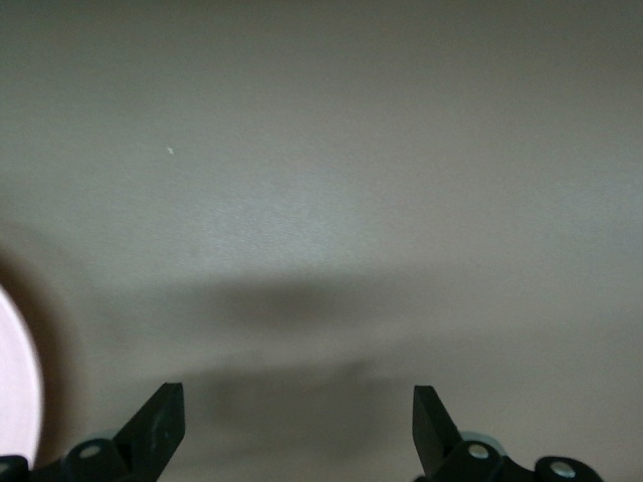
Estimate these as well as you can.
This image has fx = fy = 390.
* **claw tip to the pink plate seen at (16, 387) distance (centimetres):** 14
